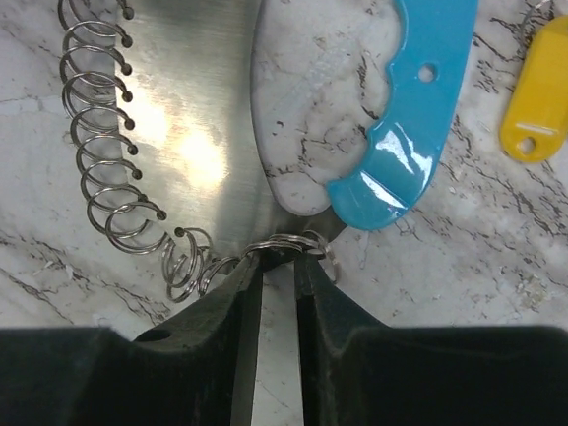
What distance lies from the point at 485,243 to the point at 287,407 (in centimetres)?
11.1

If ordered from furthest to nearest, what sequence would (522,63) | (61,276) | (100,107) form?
(61,276)
(100,107)
(522,63)

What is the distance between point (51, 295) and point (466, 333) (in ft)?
0.609

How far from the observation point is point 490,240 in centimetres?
14.6

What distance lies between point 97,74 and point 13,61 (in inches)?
1.34

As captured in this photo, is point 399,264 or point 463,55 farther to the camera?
point 399,264

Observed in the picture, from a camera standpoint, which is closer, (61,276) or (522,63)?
(522,63)

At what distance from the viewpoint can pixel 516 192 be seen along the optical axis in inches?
5.53

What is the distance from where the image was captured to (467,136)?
0.138m

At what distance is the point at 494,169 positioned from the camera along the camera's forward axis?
5.49 inches

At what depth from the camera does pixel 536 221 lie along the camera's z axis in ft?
0.466

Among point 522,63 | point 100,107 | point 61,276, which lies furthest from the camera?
point 61,276

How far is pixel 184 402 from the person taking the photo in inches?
1.91

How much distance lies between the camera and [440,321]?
0.511 feet

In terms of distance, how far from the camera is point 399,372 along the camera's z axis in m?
0.032

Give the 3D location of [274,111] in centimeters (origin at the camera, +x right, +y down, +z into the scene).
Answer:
(-0.4, -3.8, 14.4)

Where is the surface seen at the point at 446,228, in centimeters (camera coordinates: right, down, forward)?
(6.2, 0.6, 14.7)

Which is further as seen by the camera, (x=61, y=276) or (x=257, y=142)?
(x=61, y=276)

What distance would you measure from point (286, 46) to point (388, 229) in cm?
7.8

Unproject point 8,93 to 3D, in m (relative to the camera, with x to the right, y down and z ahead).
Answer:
(-0.108, -0.047, 0.154)

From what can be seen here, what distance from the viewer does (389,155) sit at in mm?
140

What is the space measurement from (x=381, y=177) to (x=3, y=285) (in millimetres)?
171
